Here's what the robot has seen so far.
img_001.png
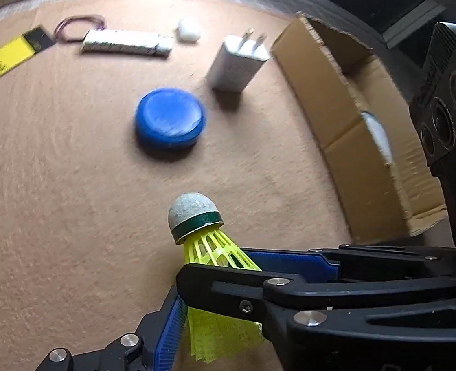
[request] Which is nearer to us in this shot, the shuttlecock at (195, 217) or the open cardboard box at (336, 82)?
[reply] shuttlecock
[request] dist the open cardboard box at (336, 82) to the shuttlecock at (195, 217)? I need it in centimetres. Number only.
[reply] 18.9
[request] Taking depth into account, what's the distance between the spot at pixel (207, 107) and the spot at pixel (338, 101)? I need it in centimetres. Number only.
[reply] 12.3
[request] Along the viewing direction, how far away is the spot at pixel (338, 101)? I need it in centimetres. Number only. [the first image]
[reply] 21.4
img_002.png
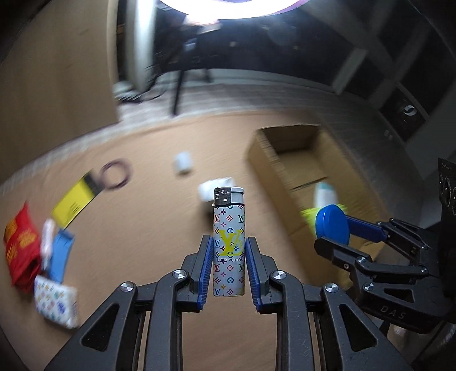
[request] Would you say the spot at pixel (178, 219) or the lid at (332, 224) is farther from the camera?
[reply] spot at pixel (178, 219)
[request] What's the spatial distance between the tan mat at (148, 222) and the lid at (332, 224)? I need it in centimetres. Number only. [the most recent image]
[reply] 21.7
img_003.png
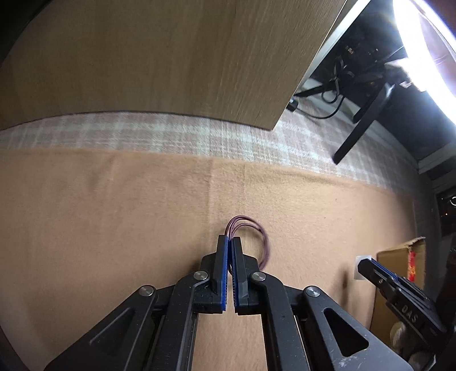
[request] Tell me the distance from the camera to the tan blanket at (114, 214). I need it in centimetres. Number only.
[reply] 12.6
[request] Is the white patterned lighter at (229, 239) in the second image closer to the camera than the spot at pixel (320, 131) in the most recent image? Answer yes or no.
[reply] yes
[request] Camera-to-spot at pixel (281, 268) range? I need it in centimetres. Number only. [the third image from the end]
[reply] 12.3
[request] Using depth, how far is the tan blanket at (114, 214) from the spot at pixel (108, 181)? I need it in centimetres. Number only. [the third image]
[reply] 3.2
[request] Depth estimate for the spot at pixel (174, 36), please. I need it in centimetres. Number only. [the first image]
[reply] 23.3
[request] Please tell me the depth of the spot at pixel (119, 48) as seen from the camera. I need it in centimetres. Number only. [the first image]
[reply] 19.7
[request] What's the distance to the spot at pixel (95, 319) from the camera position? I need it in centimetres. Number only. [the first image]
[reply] 11.7
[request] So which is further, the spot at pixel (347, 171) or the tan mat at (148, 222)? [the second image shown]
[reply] spot at pixel (347, 171)
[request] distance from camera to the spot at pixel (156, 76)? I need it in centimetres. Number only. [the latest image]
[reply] 12.7
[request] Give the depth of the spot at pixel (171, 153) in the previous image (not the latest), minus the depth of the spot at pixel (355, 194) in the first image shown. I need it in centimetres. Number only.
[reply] 5.6
